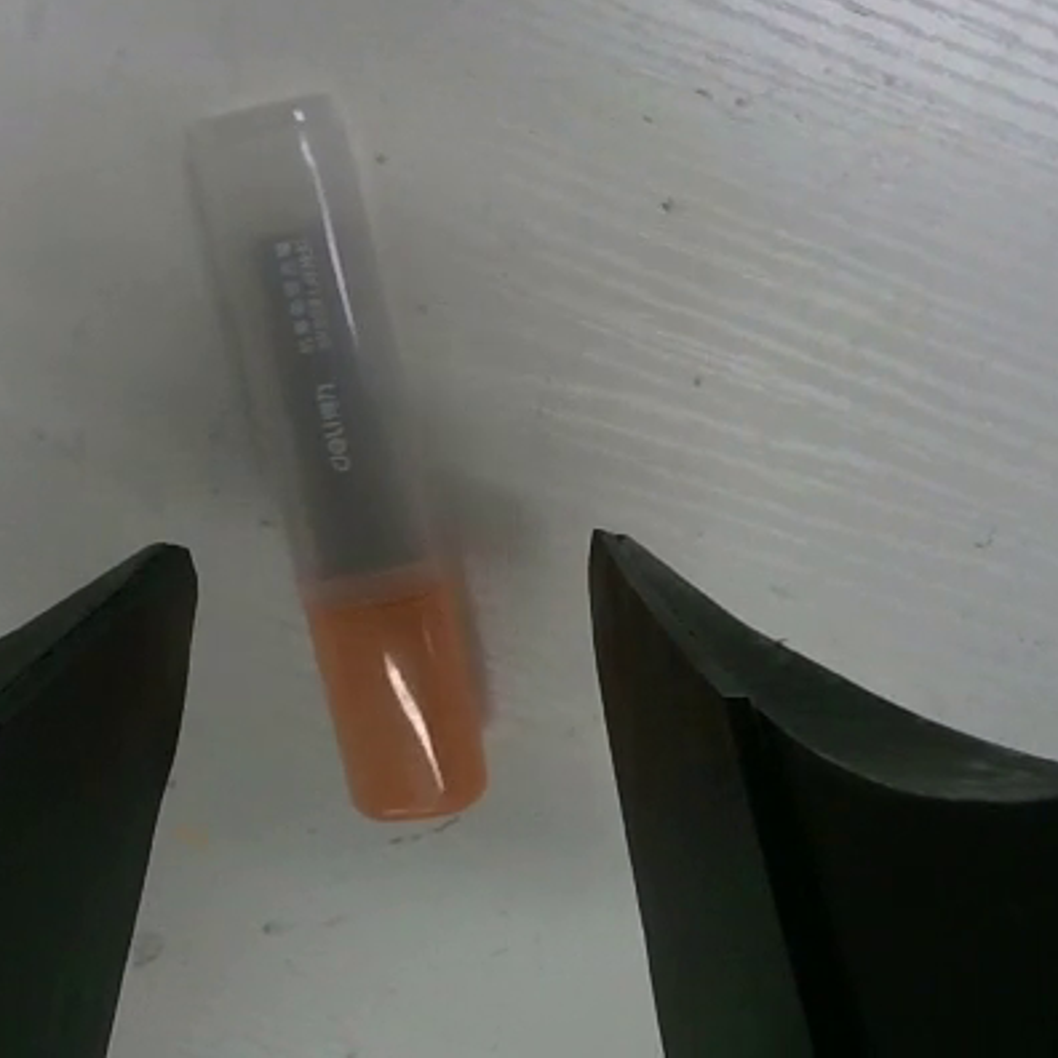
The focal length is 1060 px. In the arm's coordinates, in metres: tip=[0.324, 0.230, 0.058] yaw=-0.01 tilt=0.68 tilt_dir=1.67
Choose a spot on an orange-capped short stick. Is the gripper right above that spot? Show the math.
Orange-capped short stick: at (343, 605)
Spot straight below the gripper: (414, 500)
Error right in the image ~ -0.011 m
Error up in the image ~ -0.017 m
Image right, in the arm's axes = (cos(yaw), sin(yaw)) = (cos(-0.01), sin(-0.01)) = (1.000, -0.010)
Image up, in the arm's axes = (-sin(yaw), cos(yaw)) = (0.010, 1.000)
Move = error right * image right + error up * image up = -0.011 * (1.000, -0.010) + (-0.017) * (0.010, 1.000) = (-0.011, -0.017) m
Goal = tip + move = (0.324, 0.230) + (-0.011, -0.017) = (0.313, 0.213) m
Length of the move = sqrt((-0.011)**2 + (-0.017)**2) = 0.02025 m
Lined up (within 0.02 m)? 0.02025 >= 0.02, so no
